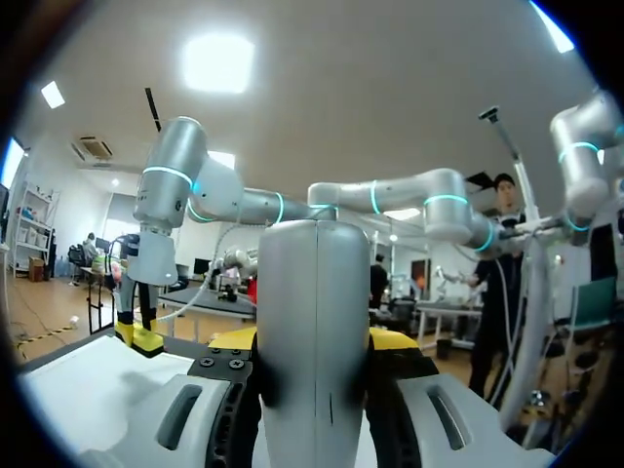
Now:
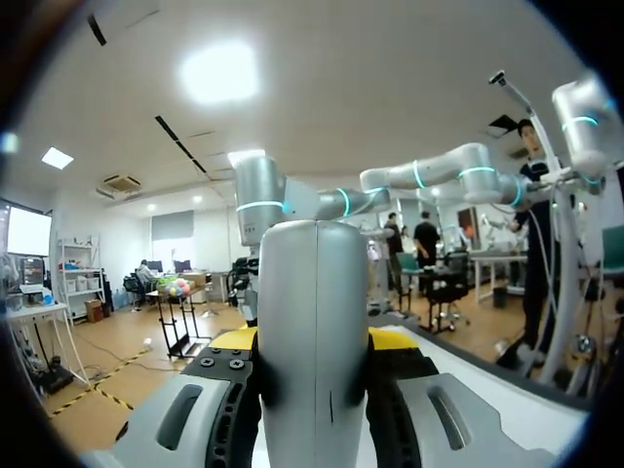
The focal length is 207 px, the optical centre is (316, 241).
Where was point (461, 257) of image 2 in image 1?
[408, 305]
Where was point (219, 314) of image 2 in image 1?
hidden
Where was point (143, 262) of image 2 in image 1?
[90, 236]
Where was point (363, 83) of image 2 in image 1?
[348, 111]
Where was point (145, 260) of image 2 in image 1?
[93, 235]
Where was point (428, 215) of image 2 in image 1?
[381, 259]
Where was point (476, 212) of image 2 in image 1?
[431, 263]
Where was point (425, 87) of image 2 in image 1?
[409, 129]
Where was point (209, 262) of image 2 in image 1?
hidden
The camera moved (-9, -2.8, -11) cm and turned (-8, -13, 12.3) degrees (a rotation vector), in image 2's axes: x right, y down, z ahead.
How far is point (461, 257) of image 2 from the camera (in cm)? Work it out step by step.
Same point in image 1: (408, 305)
Lens distortion: too large to triangulate
Estimated depth: about 241.8 cm
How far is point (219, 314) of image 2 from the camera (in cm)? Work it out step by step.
Same point in image 1: hidden, so can't triangulate
Estimated depth: about 354.6 cm
